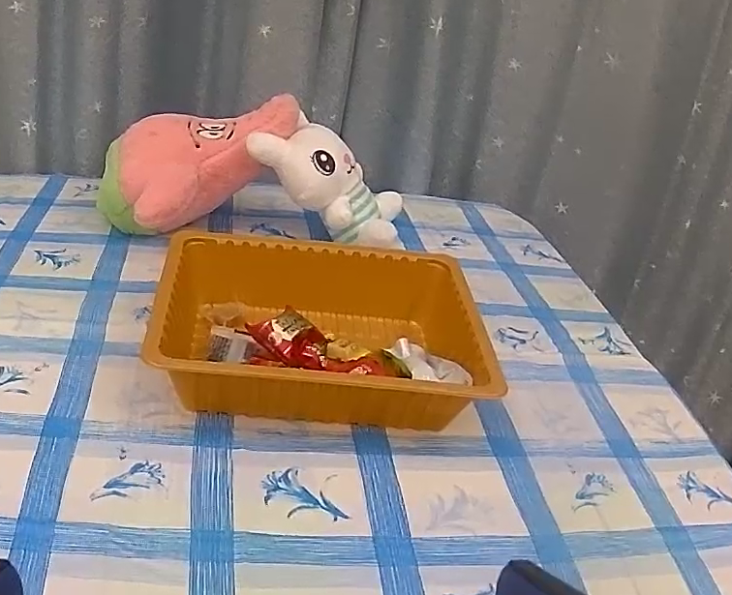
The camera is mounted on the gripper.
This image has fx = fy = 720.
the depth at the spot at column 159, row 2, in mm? About 933mm.
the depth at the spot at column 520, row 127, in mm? About 1093mm.
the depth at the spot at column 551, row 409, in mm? About 628mm.
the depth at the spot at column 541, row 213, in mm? About 1169mm.
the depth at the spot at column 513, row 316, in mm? About 766mm.
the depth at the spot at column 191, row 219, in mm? About 788mm.
